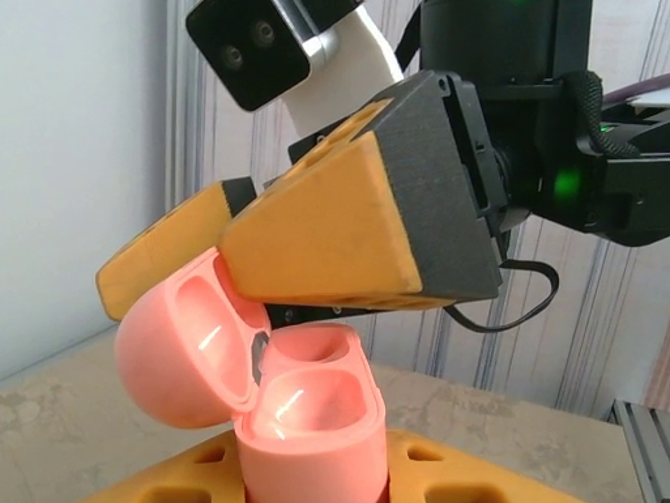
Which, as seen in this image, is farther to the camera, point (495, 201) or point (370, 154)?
point (495, 201)

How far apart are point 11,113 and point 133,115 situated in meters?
0.22

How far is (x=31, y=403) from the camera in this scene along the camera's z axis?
0.56 m

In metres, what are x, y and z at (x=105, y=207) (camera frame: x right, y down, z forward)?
(-0.375, -0.073, 0.817)

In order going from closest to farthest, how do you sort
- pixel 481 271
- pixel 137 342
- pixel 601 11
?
pixel 137 342, pixel 481 271, pixel 601 11

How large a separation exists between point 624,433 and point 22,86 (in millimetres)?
881

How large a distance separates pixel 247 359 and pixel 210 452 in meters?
0.02

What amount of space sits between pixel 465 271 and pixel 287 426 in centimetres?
6.7

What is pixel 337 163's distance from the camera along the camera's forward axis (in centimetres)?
10.3

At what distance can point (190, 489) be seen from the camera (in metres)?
0.07

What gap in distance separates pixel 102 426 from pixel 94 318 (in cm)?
35.0

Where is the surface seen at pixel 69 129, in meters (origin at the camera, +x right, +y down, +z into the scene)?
(-0.383, -0.176, 0.722)

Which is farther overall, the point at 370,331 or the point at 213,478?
the point at 370,331

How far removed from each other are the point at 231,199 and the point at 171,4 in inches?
29.52

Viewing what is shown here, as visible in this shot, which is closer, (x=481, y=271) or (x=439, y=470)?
(x=439, y=470)

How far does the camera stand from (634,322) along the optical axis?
691mm

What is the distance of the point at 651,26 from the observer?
62.5 cm

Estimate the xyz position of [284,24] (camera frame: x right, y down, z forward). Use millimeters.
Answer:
(-17, -75, 170)

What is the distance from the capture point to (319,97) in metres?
0.20

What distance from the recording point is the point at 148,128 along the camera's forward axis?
875mm

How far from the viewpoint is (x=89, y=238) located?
0.80 metres

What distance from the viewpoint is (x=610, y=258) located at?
0.69 meters

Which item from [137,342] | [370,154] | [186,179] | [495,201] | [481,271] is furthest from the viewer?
[186,179]
